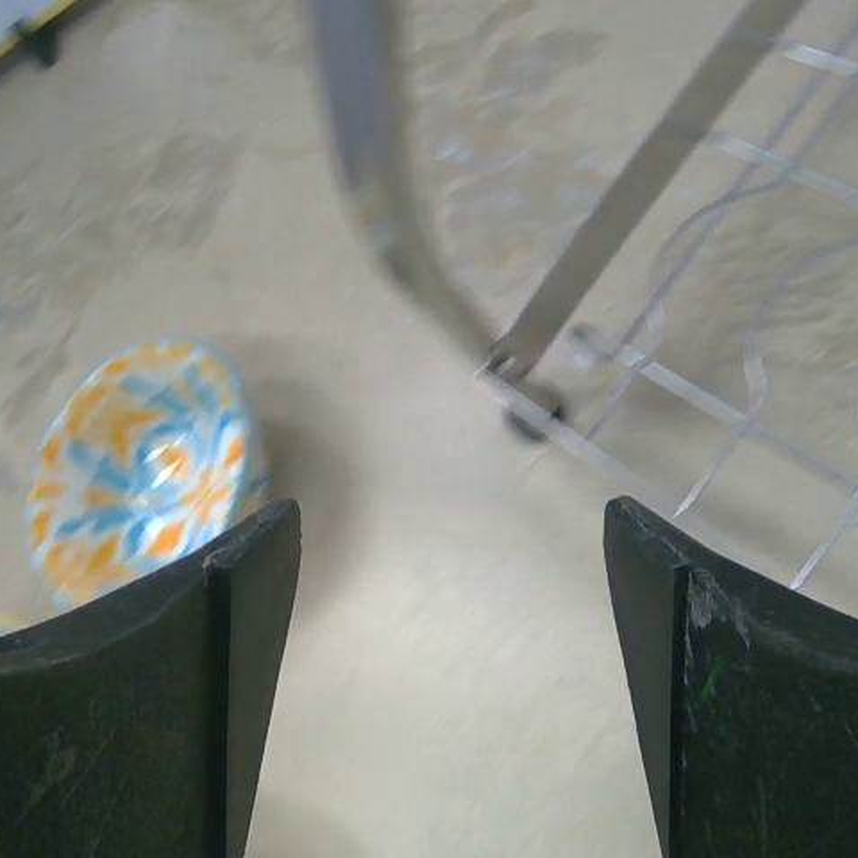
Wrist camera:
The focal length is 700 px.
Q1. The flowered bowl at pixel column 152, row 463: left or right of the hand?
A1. left

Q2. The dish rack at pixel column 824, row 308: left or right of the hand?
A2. right

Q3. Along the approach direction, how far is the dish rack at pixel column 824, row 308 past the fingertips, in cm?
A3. 12.1 cm

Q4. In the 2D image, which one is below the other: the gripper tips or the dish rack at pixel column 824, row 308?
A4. the gripper tips

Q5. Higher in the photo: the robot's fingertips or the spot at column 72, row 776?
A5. the robot's fingertips

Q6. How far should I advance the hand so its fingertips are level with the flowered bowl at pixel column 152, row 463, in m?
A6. 0.126 m

